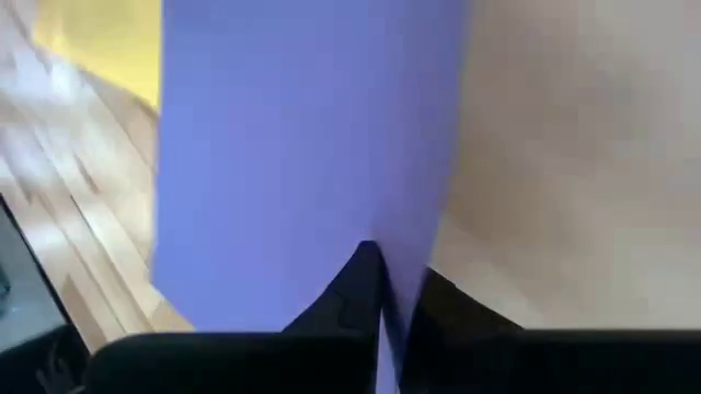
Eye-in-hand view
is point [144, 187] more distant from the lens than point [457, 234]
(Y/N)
Y.
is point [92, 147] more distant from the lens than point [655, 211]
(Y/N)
Y.
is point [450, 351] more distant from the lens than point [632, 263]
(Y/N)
N.
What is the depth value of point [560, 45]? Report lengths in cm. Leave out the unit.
13.0
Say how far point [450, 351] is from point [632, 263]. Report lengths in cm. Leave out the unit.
11.7
